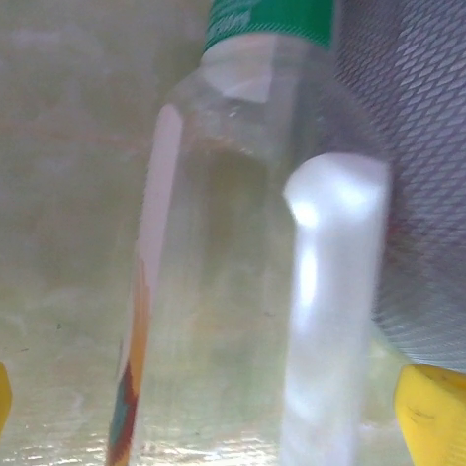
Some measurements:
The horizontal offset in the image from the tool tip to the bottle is 1.0 cm to the right.
